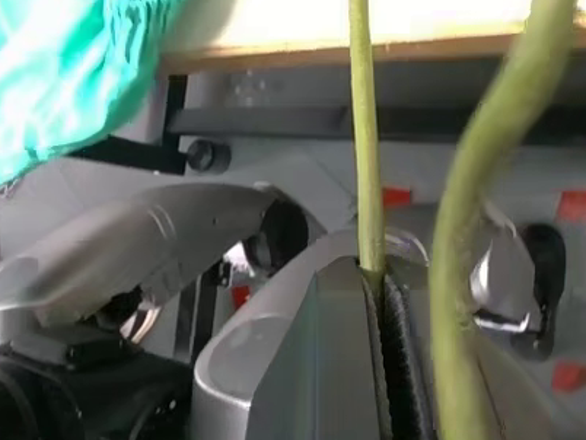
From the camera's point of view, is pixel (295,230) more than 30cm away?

Yes

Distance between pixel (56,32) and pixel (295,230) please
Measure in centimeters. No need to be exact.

Approximately 51cm

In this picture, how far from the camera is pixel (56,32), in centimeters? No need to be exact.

Approximately 20cm

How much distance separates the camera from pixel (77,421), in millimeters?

Approximately 284mm

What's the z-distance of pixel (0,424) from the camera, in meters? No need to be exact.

Approximately 0.27m

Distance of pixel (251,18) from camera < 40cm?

Yes

